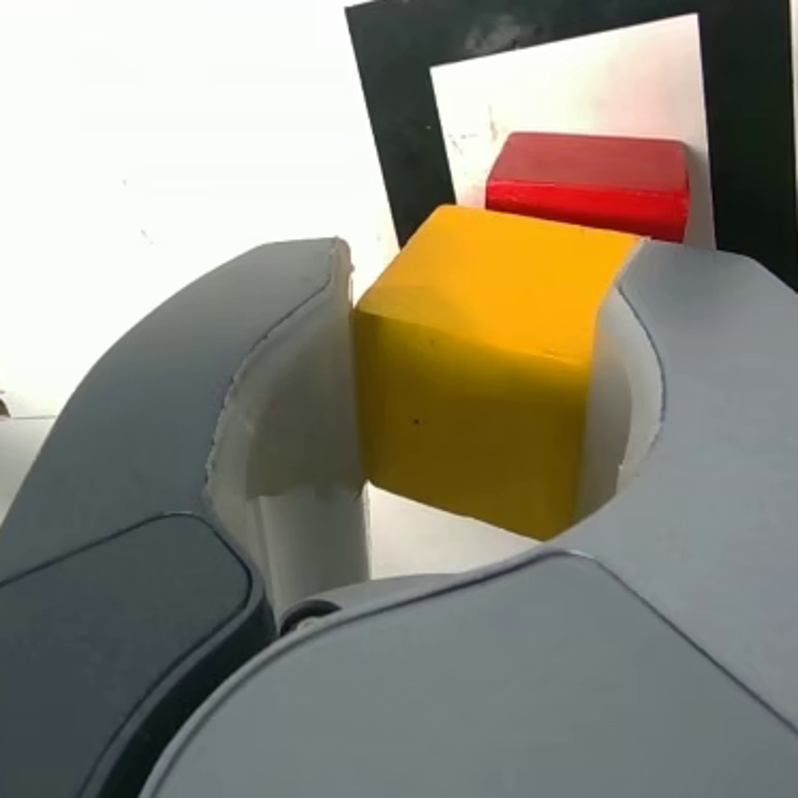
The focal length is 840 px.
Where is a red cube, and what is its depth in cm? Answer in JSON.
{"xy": [627, 185], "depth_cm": 16.9}
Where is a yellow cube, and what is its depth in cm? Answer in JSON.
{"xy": [446, 413], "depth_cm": 12.1}
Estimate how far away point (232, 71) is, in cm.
22.1
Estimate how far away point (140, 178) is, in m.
0.244
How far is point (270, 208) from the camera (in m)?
0.235
